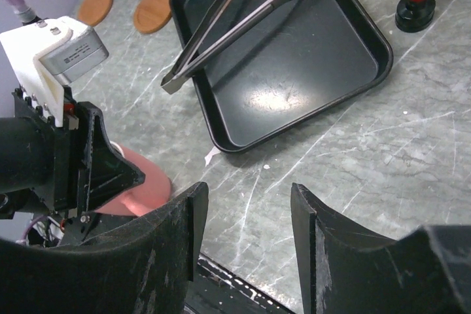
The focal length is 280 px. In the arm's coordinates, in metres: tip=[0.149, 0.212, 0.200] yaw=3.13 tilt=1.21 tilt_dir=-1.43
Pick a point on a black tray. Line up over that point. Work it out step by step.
Black tray: at (311, 58)
Going straight down, the gripper lands at: (317, 221)
Error right in the image ≈ 0.005 m, ignoring height (the point only appears left of the landing spot because of the viewpoint)
Error up in the image ≈ 0.211 m
Image right, in the arm's axes = (cos(yaw), sin(yaw)) = (cos(3.13), sin(3.13)) = (-1.000, 0.012)
Image up, in the arm's axes = (-sin(yaw), cos(yaw)) = (-0.012, -1.000)
Move = error right * image right + error up * image up = 0.005 * (-1.000, 0.012) + 0.211 * (-0.012, -1.000) = (-0.008, -0.211) m
Target = tip + move = (0.149, 0.212) + (-0.008, -0.211) = (0.141, 0.001) m
Distance to move = sqrt((-0.008)^2 + (-0.211)^2) = 0.211 m
Lined up before the move (within 0.02 m)? 0.211 >= 0.02, so no
